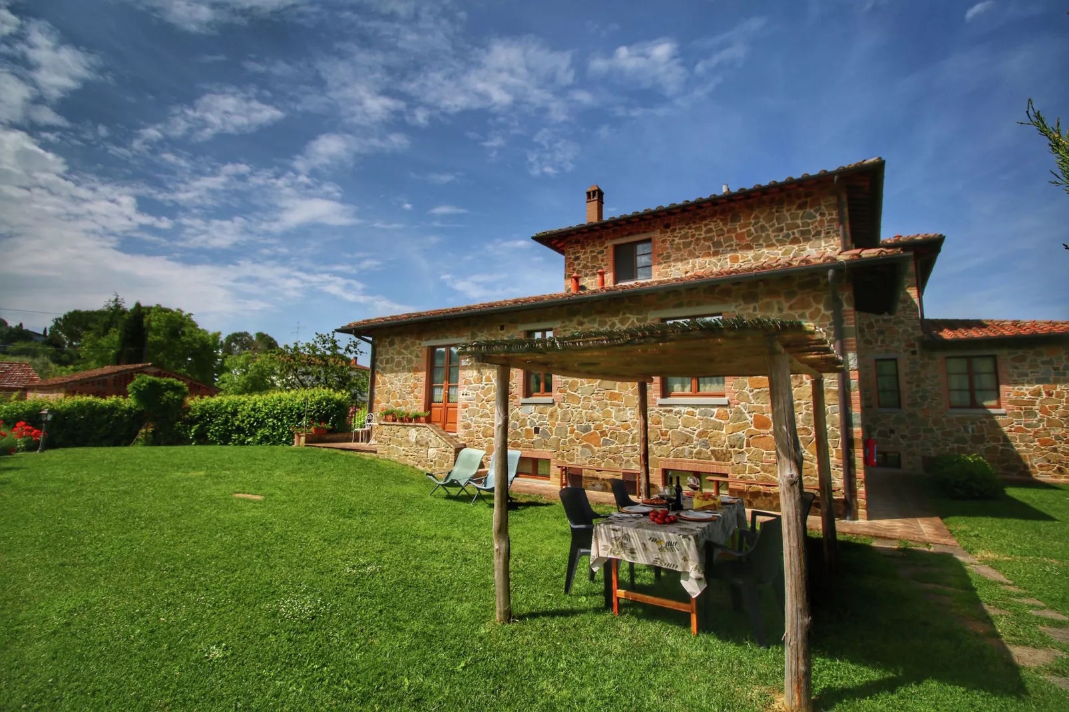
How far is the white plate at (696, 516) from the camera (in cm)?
427.7
